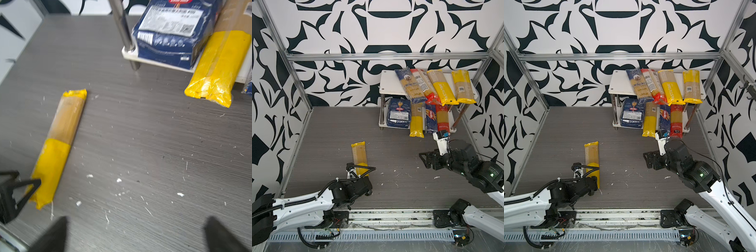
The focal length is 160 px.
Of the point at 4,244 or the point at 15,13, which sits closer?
the point at 4,244

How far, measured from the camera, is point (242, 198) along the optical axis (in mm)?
280

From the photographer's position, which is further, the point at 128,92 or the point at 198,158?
the point at 128,92

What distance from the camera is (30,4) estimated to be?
77.0 centimetres

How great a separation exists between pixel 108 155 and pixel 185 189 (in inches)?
7.51

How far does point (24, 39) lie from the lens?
0.78 meters

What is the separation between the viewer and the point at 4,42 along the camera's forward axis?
2.344 ft

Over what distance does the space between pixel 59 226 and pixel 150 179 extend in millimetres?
285

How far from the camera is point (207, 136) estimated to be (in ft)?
1.13

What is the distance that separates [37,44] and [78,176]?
57.0 cm

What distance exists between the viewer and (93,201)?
1.203 ft

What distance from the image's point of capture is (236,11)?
13.36 inches

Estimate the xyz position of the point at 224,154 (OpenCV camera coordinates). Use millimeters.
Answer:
(205, 56, 319)

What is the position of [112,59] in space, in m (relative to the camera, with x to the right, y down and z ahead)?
(-0.042, -0.200, 0.534)

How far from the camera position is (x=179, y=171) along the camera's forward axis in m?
0.34

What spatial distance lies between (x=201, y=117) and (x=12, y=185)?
40.8 cm

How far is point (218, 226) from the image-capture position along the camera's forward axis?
3.03 inches

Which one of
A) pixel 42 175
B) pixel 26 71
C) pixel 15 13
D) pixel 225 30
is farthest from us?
pixel 15 13

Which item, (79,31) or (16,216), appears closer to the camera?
(16,216)

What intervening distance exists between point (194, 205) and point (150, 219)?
9.1 centimetres

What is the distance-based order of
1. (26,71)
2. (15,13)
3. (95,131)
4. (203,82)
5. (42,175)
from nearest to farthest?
(203,82), (42,175), (95,131), (26,71), (15,13)

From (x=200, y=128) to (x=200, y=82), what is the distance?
103mm

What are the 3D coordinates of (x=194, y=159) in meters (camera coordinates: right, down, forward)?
(0.148, 0.068, 0.334)
